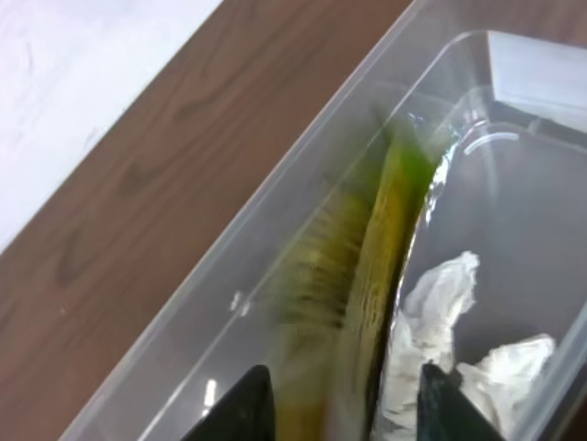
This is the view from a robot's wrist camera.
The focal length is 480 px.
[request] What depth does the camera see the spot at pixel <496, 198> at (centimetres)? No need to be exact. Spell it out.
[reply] Twenty-six centimetres
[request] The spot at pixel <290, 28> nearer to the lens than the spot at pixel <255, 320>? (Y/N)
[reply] N
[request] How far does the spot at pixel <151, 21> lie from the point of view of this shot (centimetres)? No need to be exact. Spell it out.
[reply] Forty-six centimetres
